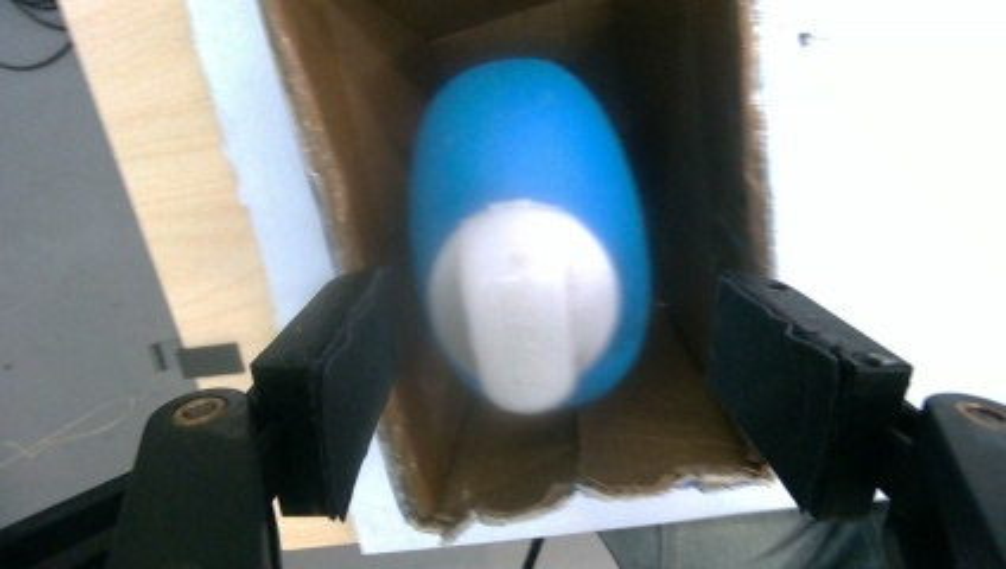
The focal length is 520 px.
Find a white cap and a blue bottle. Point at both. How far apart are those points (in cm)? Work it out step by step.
White cap: at (523, 304), depth ≈ 10.0 cm
Blue bottle: at (535, 238), depth ≈ 9.7 cm
Offset in the image plane ≈ 1.3 cm
Depth offset = 10.0 - 9.7 = 0.3 cm
Straight-line distance = √(offset in the image plane² + depth offset²) = √(1.3² + 0.3²) = 1.3 cm
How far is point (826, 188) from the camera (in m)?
0.258
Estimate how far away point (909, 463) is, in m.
0.064
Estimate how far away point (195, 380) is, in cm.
34.8
